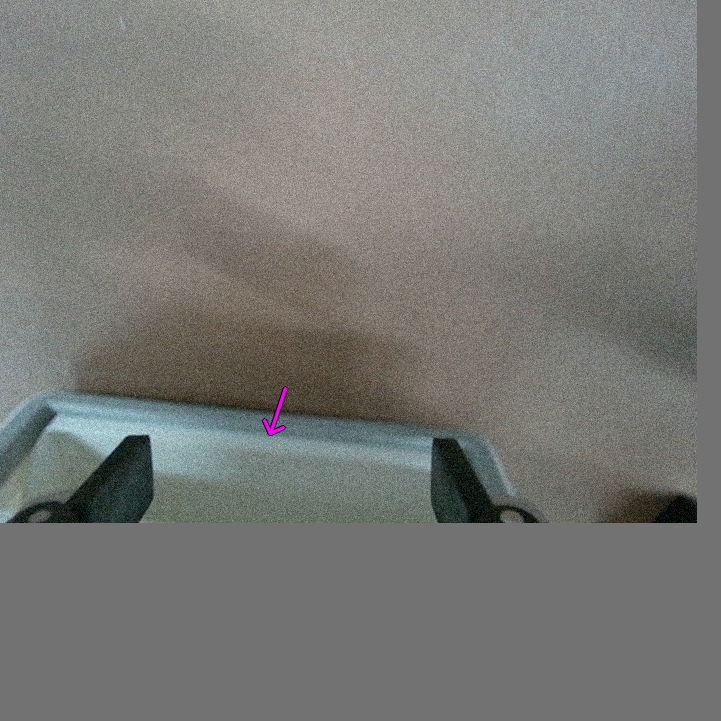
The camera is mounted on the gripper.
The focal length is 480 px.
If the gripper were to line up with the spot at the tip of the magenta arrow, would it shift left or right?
Left
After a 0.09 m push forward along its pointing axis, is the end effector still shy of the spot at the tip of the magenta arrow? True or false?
True
